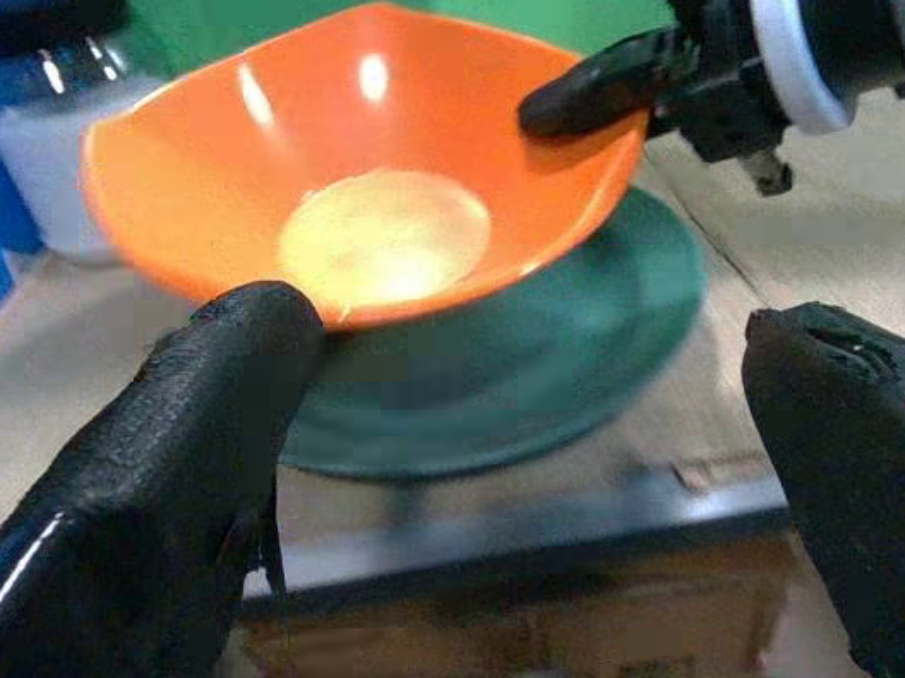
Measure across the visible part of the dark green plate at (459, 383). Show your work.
Physical size ≈ 19.1 cm
Edges: (293, 465), (700, 267)
Apparent size = √((700 − 293)² + (465 − 267)²) = 453 px
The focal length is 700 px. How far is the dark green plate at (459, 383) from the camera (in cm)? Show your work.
Distance from the camera = focal length × physical size ÷ apparent size = 700 × 19.1 ÷ 453 = 29.5 cm
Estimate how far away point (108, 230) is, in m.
0.204
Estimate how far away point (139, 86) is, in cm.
42.5
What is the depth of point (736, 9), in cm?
20.5
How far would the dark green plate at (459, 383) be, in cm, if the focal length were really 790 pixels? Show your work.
Distance from the camera = focal length × physical size ÷ apparent size = 790 × 19.1 ÷ 453 = 33.3 cm
